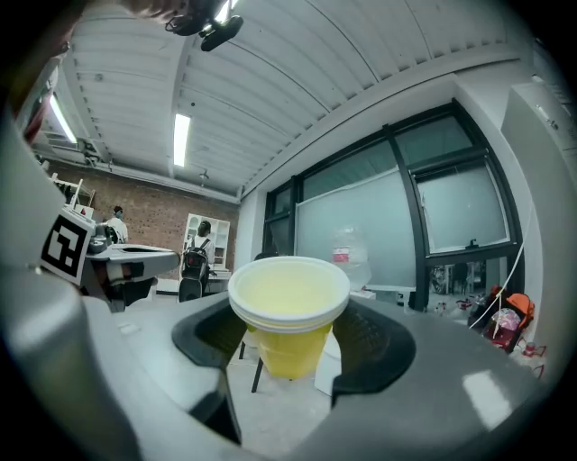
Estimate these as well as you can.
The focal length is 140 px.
Looking at the spot at (x=170, y=294) and the spot at (x=264, y=119), the camera sits closer to the spot at (x=264, y=119).
Looking at the spot at (x=316, y=257) and the spot at (x=256, y=248), the camera sits closer to the spot at (x=316, y=257).
Looking at the spot at (x=282, y=227) and the spot at (x=333, y=179), the camera sits closer to the spot at (x=333, y=179).
In camera coordinates, the spot at (x=209, y=168) has a depth of 2.6 m.
The spot at (x=209, y=168) lies at a distance from the spot at (x=333, y=179) of about 2.6 m.
